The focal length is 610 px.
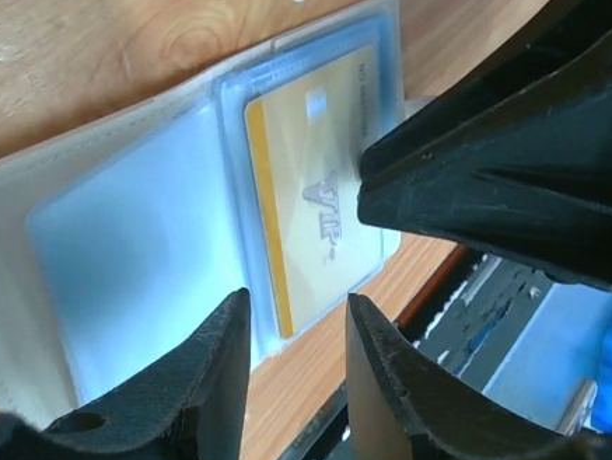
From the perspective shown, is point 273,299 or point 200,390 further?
point 273,299

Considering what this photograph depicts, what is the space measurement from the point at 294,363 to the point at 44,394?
107mm

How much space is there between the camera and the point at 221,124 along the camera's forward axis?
154 mm

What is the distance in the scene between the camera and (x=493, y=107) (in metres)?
0.16

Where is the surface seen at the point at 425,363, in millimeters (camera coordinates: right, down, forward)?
(19, 22, 99)

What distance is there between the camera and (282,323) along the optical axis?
0.20 meters

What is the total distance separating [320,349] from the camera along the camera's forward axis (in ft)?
0.80

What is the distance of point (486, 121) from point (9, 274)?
4.84 inches

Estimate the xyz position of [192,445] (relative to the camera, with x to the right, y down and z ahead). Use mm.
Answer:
(-13, 24, 68)

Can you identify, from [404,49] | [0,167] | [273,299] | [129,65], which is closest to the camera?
[0,167]

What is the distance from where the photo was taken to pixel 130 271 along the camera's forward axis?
14.9cm

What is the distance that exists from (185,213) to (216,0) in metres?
0.05

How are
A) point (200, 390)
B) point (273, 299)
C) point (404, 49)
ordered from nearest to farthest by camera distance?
1. point (200, 390)
2. point (273, 299)
3. point (404, 49)

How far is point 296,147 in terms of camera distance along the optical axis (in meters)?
0.18

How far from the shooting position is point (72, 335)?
14.4 centimetres

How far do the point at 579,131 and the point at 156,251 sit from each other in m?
0.11

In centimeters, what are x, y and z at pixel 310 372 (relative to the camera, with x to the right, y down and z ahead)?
(0.2, 5.7, 24.2)

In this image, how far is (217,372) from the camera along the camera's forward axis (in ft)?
0.31

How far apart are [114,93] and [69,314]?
5.3 centimetres

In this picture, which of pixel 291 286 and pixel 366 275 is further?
pixel 366 275

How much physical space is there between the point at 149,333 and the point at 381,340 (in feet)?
0.25

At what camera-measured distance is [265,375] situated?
22.0 centimetres

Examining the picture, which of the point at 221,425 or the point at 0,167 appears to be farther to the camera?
the point at 0,167
